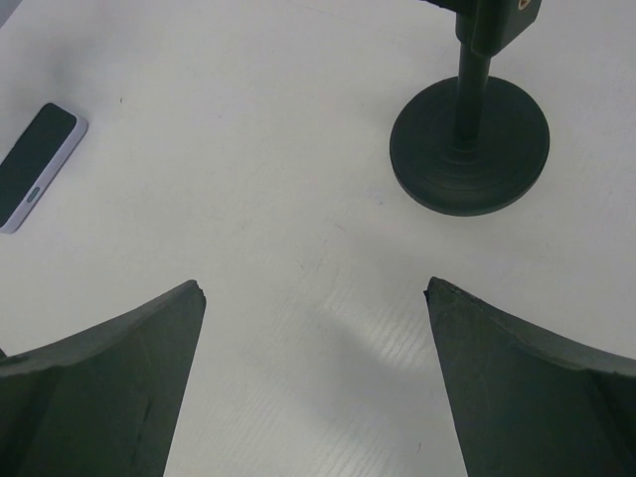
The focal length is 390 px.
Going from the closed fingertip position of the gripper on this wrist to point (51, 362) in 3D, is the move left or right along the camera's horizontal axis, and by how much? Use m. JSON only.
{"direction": "left", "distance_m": 0.050}

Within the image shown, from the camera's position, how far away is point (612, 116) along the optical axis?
0.274 meters

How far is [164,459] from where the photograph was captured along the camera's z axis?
0.113m

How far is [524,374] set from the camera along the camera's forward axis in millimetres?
80

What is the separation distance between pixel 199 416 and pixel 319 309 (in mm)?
123

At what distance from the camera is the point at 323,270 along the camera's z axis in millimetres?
300

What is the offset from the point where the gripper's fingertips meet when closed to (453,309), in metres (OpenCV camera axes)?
(0.044, 0.003, -0.027)

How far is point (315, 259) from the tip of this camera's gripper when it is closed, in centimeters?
15.5

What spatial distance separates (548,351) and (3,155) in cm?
57.8

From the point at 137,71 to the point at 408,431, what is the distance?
1.470 ft

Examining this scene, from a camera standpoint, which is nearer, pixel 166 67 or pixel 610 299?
pixel 610 299

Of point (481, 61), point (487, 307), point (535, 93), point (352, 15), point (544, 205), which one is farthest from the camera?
point (352, 15)

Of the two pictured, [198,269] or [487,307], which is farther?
[198,269]

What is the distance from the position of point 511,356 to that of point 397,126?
252 mm

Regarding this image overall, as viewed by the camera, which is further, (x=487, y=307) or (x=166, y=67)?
(x=166, y=67)

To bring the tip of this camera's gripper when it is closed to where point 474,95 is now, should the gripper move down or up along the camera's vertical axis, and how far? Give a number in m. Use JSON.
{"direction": "up", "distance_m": 0.107}

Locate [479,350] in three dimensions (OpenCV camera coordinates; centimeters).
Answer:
(4.2, 2.8, 10.2)

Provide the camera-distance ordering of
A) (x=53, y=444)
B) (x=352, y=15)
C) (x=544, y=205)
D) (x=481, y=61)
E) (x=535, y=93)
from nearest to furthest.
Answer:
(x=53, y=444), (x=481, y=61), (x=544, y=205), (x=535, y=93), (x=352, y=15)

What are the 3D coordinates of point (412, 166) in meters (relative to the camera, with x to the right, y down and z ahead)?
(0.071, -0.058, 0.292)

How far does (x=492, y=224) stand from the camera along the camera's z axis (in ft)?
0.901

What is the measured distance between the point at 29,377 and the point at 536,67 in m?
0.360

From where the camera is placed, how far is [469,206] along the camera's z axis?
0.901 feet

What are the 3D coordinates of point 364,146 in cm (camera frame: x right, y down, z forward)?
(3.7, -8.1, 32.2)

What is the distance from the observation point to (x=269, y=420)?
27.8cm

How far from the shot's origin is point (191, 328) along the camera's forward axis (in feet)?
0.444

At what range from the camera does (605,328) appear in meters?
0.237

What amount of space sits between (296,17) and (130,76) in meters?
0.198
